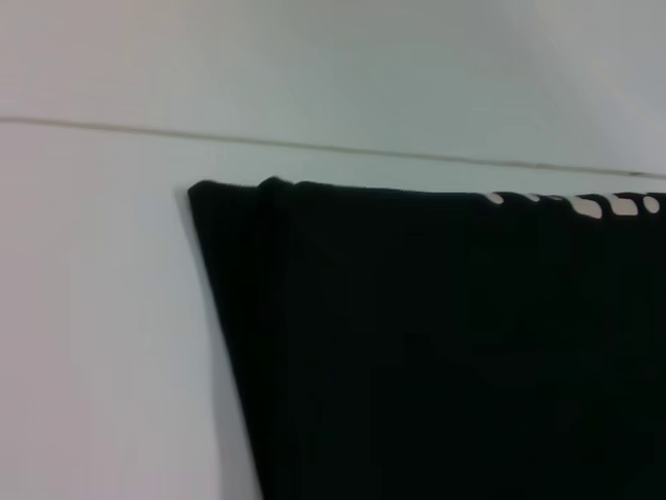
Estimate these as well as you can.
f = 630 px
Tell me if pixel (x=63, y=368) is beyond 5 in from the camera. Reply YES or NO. YES
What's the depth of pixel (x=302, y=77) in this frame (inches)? 15.9
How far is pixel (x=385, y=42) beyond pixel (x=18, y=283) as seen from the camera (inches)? 9.7
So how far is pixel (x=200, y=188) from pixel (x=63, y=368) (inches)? 4.1
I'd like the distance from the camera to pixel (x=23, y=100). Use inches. 11.6
